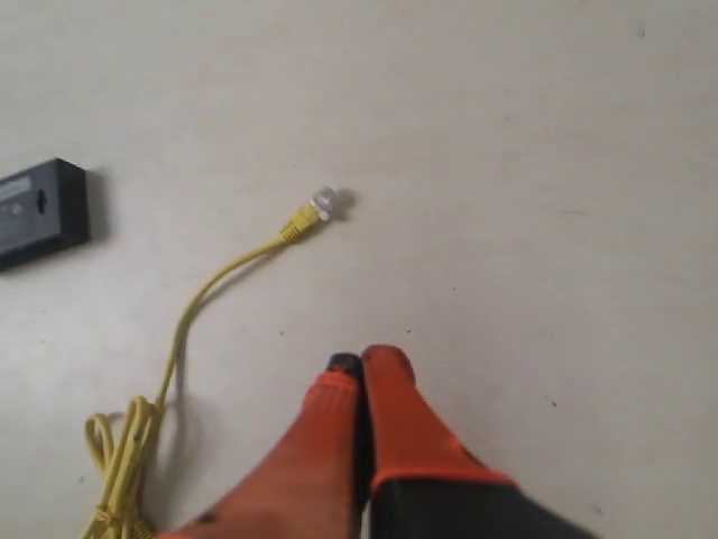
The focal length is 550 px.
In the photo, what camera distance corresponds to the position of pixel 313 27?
0.349 metres

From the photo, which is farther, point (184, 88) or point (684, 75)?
point (184, 88)

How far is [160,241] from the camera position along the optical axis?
0.343 meters

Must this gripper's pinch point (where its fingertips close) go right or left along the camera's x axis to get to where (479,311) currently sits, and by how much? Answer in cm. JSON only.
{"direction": "right", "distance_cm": 6.0}

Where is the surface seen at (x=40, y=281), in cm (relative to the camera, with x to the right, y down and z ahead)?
(-20.5, 2.2, 36.1)

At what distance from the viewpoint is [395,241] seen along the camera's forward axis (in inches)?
11.83

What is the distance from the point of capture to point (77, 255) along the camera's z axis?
14.08 inches

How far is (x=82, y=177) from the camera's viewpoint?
36.7 centimetres

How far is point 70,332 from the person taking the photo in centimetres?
34.5

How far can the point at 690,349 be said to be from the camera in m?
0.250

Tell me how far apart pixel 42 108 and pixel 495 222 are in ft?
1.076

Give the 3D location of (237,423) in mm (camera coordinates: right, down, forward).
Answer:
(-65, 96, 302)

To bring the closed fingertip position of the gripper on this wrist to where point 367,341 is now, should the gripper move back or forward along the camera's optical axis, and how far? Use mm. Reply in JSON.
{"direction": "forward", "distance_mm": 172}

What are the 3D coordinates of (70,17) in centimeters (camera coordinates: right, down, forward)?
(-21.3, -17.0, 41.3)

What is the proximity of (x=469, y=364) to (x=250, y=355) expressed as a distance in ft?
0.393

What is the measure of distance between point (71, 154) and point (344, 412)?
36.0 centimetres

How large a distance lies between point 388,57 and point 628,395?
221mm

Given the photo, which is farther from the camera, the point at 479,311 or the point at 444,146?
the point at 444,146

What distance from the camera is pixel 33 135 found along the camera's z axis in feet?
1.292

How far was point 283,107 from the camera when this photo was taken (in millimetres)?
341

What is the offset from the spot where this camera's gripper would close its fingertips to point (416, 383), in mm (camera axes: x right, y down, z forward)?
(28, 36, 161)

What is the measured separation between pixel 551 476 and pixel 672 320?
90mm

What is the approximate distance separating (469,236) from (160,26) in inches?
10.31

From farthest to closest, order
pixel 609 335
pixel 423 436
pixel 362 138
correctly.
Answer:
pixel 362 138
pixel 609 335
pixel 423 436

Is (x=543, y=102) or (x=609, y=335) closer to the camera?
(x=609, y=335)

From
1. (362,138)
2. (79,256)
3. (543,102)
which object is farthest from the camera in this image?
(79,256)

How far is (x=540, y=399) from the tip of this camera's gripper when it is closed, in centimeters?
17.0
